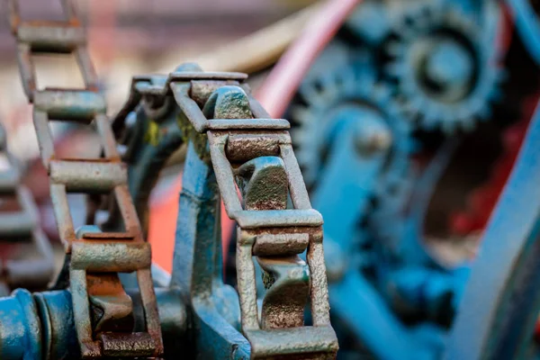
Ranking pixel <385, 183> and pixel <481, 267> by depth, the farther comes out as pixel <385, 183>.
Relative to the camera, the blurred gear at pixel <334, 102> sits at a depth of 44.4 inches.
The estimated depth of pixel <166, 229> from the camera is 43.5 inches.
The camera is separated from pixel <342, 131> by 43.9 inches.
